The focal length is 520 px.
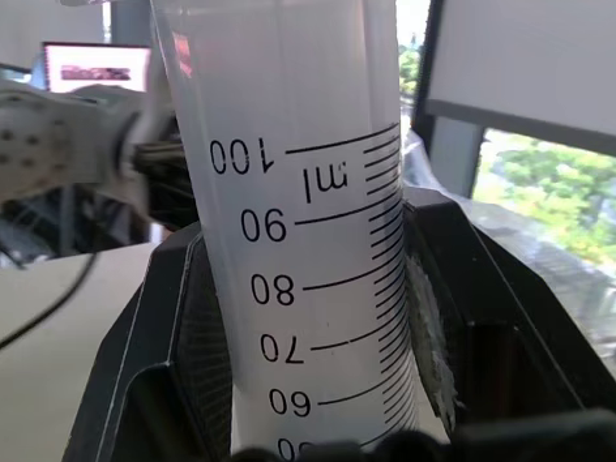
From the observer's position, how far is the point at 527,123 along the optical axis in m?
0.846

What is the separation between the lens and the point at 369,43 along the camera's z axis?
0.222ft

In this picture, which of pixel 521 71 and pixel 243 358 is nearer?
pixel 243 358

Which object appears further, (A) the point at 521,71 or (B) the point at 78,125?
(A) the point at 521,71

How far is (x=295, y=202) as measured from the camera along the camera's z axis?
0.234 feet

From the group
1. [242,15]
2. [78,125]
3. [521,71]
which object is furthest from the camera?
[521,71]

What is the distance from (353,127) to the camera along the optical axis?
6.9 centimetres

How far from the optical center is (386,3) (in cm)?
6.9

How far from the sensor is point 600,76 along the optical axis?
29.59 inches

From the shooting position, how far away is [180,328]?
0.066 metres

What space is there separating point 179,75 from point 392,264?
4.1 cm

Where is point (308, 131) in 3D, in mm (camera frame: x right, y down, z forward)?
(0, -13, 68)

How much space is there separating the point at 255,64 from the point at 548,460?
56 mm

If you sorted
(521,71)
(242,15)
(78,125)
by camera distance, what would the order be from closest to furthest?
(242,15) → (78,125) → (521,71)

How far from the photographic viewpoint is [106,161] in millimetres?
266

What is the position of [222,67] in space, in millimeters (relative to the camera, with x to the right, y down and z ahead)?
(-11, -22, 67)

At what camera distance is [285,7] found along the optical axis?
65 mm

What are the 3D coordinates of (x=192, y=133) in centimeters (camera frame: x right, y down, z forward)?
(-1.7, -1.4, 7.3)

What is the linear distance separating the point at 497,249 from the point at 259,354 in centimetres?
3.8

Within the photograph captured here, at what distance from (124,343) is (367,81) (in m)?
0.046

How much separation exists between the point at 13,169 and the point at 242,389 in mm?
215
